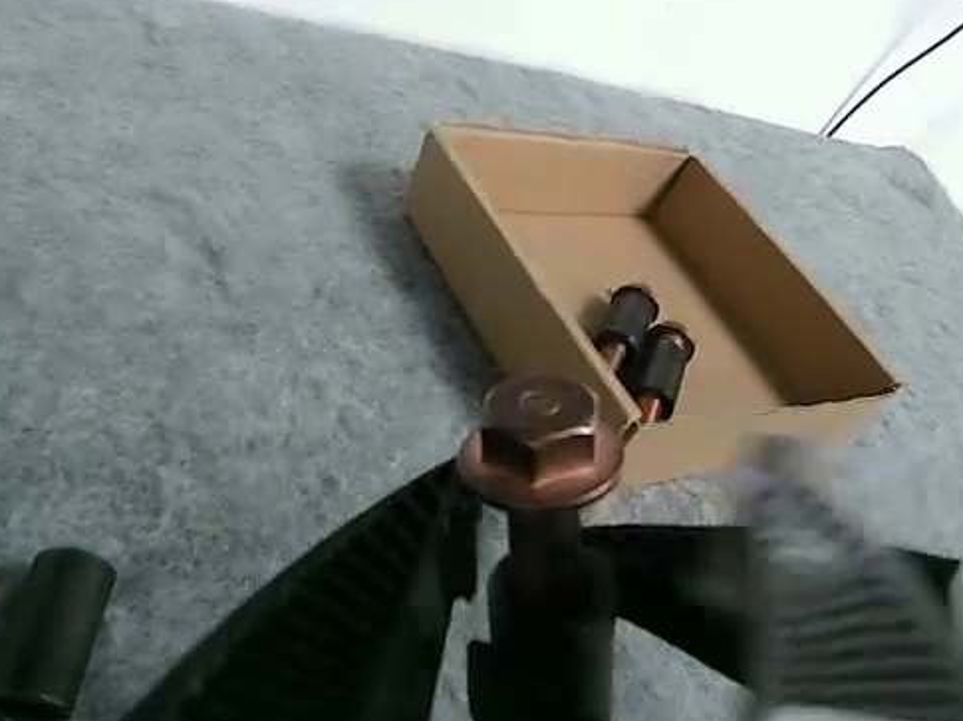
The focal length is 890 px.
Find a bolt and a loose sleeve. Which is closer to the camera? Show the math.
Bolt: pixel (539, 437), depth: about 10.2 cm
Loose sleeve: pixel (48, 630), depth: about 18.0 cm
Compare the depths: 10.2 < 18.0
Answer: bolt
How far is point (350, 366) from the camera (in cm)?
28.9
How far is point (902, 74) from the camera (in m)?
0.680
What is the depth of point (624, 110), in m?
0.547
